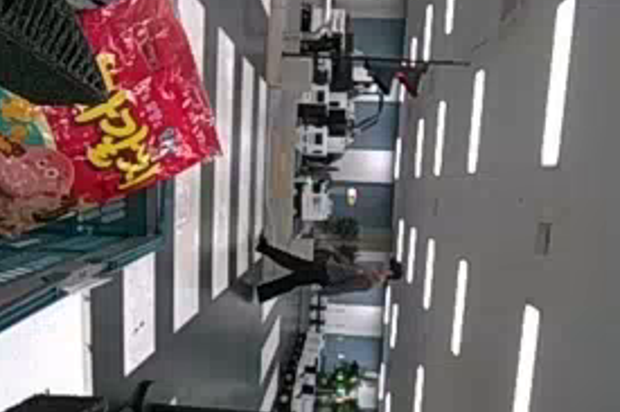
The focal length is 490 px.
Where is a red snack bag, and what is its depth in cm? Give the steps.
Location: (136, 138)
Edge pixels: (48, 118), (198, 67)
Span in the image = √((198 − 48)² + (118 − 67)²) = 158 px
Actual span ≈ 12.6 cm
Depth = focal length × actual span / span in the image = 490 × 12.6 / 158 = 39.1 cm
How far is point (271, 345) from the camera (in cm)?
801.7
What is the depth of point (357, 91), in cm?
1105.7
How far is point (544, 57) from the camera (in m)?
4.165
